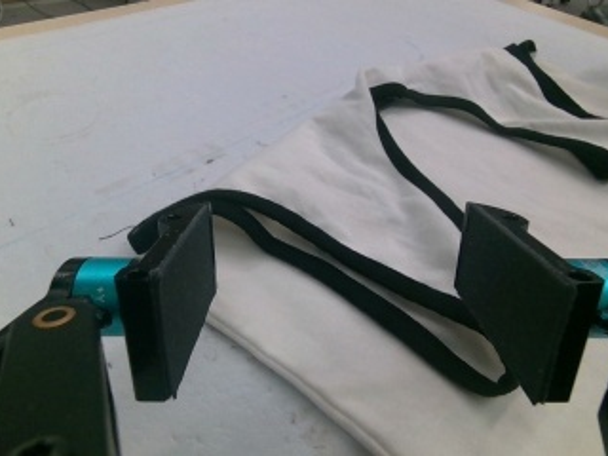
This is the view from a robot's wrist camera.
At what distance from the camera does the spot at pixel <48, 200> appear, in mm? The spot at pixel <48, 200> sits about 190 millimetres away.
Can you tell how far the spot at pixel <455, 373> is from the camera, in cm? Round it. 15 centimetres.
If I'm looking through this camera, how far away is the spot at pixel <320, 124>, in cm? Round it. The camera is 25 centimetres from the spot at pixel <320, 124>.
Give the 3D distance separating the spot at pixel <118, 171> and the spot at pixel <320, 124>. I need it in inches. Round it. My estimate is 5 inches.
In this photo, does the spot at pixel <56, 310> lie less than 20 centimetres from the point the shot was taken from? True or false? true
